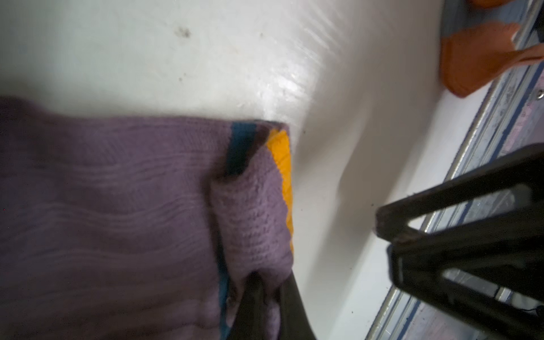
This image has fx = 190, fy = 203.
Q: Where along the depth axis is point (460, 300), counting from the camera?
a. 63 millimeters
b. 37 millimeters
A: a
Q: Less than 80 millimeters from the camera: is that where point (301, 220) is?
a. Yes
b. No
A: b
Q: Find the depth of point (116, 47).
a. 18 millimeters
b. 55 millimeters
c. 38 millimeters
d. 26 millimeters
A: b
